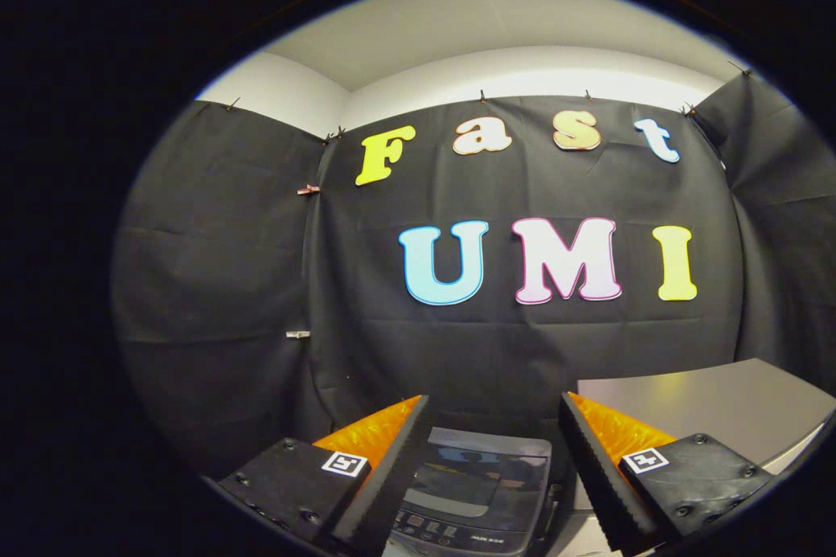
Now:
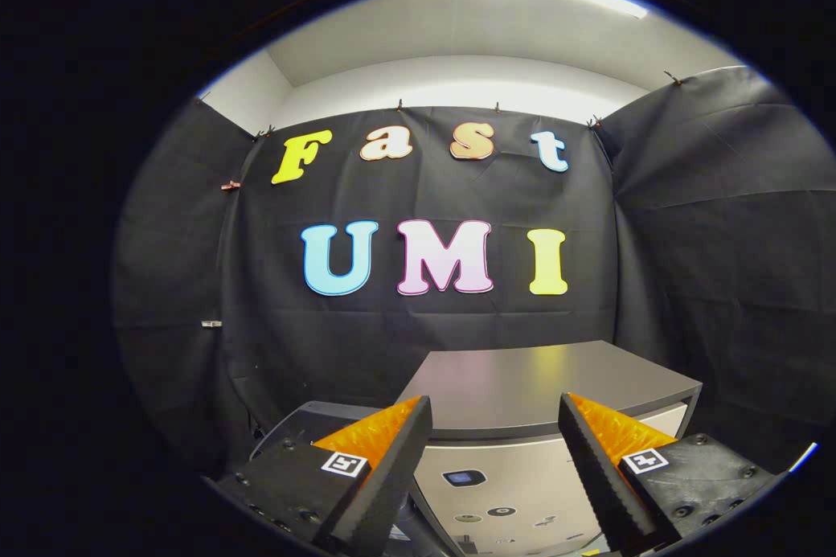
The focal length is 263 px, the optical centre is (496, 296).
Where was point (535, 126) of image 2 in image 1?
[634, 114]
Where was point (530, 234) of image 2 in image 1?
[655, 232]
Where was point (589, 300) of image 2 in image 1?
[717, 305]
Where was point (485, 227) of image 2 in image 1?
[609, 225]
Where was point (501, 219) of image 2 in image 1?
[624, 216]
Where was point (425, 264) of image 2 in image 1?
[547, 268]
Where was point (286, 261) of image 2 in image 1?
[384, 268]
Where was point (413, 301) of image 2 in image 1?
[534, 310]
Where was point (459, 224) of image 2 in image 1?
[580, 222]
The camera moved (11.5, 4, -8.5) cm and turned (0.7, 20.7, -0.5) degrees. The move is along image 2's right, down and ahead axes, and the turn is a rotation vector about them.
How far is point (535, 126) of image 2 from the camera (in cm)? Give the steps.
Match in image 1: (634, 114)
Lens distortion: too large to triangulate
Depth ≈ 103.6 cm
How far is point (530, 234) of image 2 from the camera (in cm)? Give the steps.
Match in image 1: (655, 232)
Lens distortion: too large to triangulate
Depth ≈ 99.4 cm
